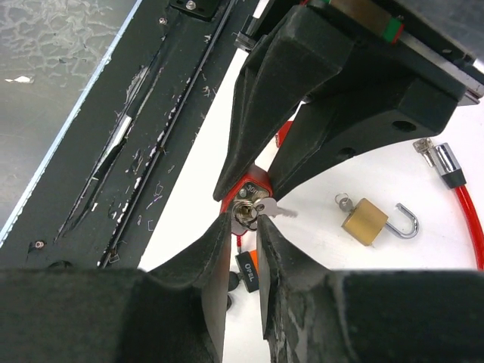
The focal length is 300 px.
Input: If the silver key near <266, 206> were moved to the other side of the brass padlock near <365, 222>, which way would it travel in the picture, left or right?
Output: right
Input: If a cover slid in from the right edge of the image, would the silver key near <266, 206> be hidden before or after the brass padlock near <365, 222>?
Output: after
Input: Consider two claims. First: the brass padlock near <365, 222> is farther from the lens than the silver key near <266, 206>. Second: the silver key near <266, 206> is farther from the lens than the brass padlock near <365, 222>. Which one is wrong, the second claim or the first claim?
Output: the second claim
